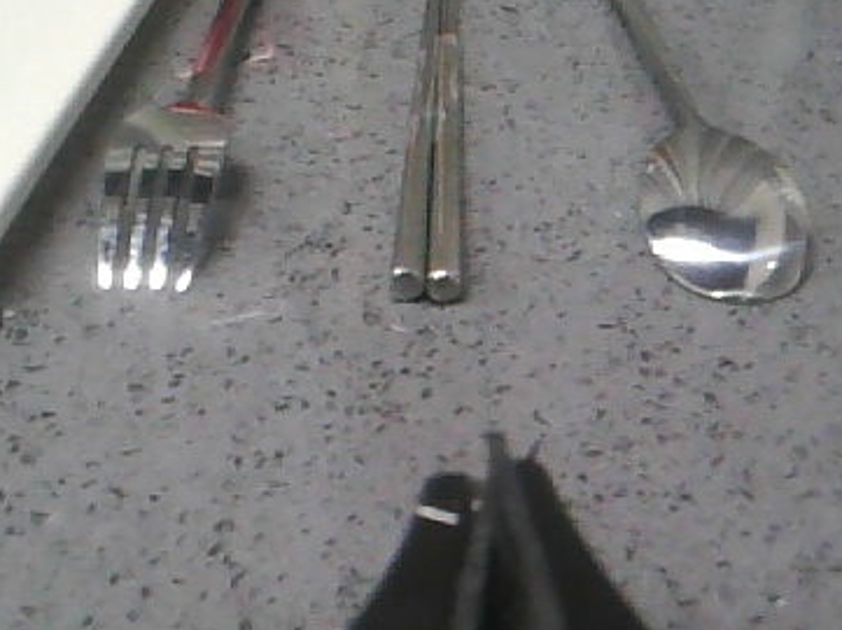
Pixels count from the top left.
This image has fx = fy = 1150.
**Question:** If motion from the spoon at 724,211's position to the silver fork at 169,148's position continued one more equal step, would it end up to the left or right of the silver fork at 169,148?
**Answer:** Left.

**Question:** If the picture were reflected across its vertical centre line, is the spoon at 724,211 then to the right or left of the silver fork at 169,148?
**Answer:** Left.

